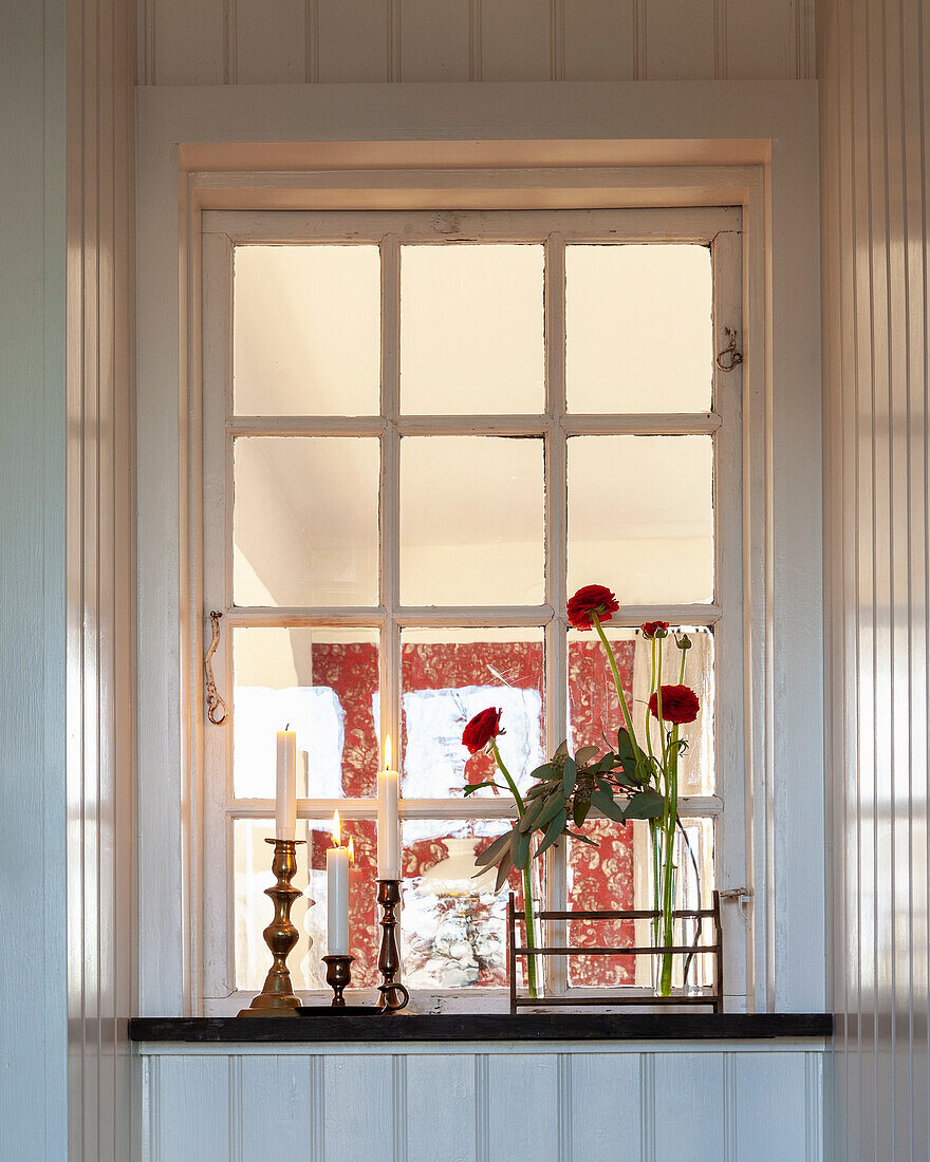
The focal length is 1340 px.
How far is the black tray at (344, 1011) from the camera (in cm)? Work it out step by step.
Endpoints: (296, 1010), (382, 1010)
Physical span ~ 12.6 cm
Apparent span = 382 - 296 = 86 px
Depth = focal length * physical span / apparent span = 1340 * 12.6 / 86 = 196.3 cm
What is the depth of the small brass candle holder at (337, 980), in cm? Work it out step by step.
Endpoints: (338, 954), (337, 1007)
Physical span ~ 7.8 cm
Apparent span = sqrt((338 - 337)**2 + (1007 - 954)**2) = 53 px
Depth = focal length * physical span / apparent span = 1340 * 7.8 / 53 = 197.2 cm
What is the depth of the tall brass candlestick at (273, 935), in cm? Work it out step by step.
Endpoints: (297, 840), (268, 1015)
Physical span ~ 27.0 cm
Apparent span = sqrt((297 - 268)**2 + (1015 - 840)**2) = 177 px
Depth = focal length * physical span / apparent span = 1340 * 27.0 / 177 = 204.4 cm
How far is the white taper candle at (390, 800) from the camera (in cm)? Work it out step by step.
Endpoints: (389, 736), (388, 880)
Physical span ~ 22.0 cm
Apparent span = sqrt((389 - 388)**2 + (880 - 736)**2) = 144 px
Depth = focal length * physical span / apparent span = 1340 * 22.0 / 144 = 204.7 cm
